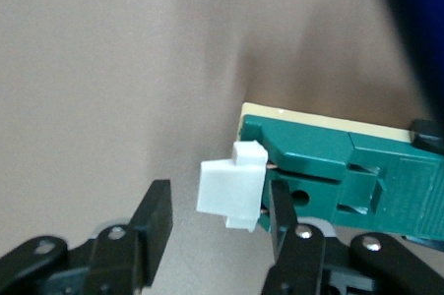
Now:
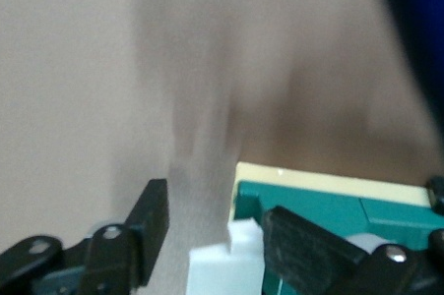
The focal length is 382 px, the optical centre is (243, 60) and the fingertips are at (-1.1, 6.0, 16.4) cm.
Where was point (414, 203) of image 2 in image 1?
[397, 139]
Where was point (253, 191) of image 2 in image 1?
[256, 122]
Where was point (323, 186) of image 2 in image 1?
[318, 123]
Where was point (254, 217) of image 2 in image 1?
[257, 140]
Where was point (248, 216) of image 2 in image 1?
[252, 139]
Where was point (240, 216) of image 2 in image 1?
[245, 138]
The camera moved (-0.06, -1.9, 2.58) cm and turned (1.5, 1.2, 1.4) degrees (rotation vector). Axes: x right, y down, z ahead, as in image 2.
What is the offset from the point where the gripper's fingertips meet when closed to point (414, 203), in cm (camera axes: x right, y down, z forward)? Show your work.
Same point in image 1: (397, 139)
Lens distortion: small
Corrected for the turn = (397, 139) rotated by (-1.5, -1.2, -1.4) degrees = (391, 145)
Parallax in y = 145 − 203 = -58 px
Pixels from centre = 145 − 60 = 85 px
Depth = (focal length × move down − pixels from centre × move ahead) / parallax = (382 × (-1.9) − 85 × 2.58) / (-58) = (-725.8 − 219.3) / (-58) = -945.1 / (-58) = 16.3 cm
Right of the camera = (x − centre x) × depth / focal length = (414 − 243) × 16.3 / 382 = 7.3 cm
Down from the camera = (y − centre y) × depth / focal length = (203 − 60) × 16.3 / 382 = 6.1 cm
Offset = (right, down, depth) − fingertips = (7.3, 6.1, 16.3) − (-1.1, 6.0, 16.4) = (8.4, 0.1, -0.1) cm
Would the fingertips close on that exact spot? no
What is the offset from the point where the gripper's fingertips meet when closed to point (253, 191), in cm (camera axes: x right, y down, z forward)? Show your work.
Same point in image 1: (256, 122)
Lens distortion: small
Corrected for the turn = (256, 122) rotated by (-1.5, -1.2, -1.4) degrees = (250, 132)
Parallax in y = 132 − 191 = -59 px
Pixels from centre = 132 − 60 = 72 px
Depth = (focal length × move down − pixels from centre × move ahead) / parallax = (382 × (-1.9) − 72 × 2.58) / (-59) = (-725.8 − 185.76) / (-59) = -911.56 / (-59) = 15.5 cm
Right of the camera = (x − centre x) × depth / focal length = (253 − 243) × 15.5 / 382 = 0.4 cm
Down from the camera = (y − centre y) × depth / focal length = (191 − 60) × 15.5 / 382 = 5.3 cm
Offset = (right, down, depth) − fingertips = (0.4, 5.3, 15.5) − (-1.1, 6.0, 16.4) = (1.5, -0.7, -0.9) cm
Would the fingertips close on that exact spot? yes
